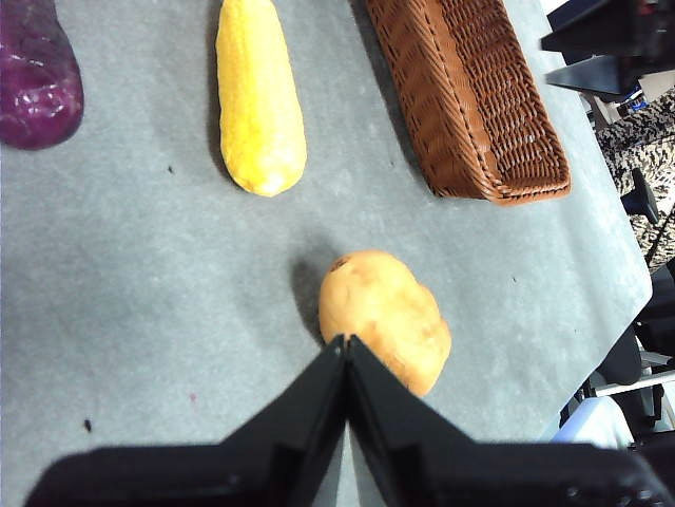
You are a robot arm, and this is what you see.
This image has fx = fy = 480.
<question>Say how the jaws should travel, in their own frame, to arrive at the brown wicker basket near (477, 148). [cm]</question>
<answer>9.0cm right, then 2.5cm up, then 21.6cm forward</answer>
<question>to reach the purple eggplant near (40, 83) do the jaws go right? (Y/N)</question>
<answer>N</answer>
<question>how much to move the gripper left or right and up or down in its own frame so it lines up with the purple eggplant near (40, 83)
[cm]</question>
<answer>11.0cm left, then 6.9cm up</answer>
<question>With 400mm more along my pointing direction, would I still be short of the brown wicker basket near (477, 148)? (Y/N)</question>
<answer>N</answer>
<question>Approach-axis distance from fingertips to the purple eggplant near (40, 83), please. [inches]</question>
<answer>2.7in</answer>
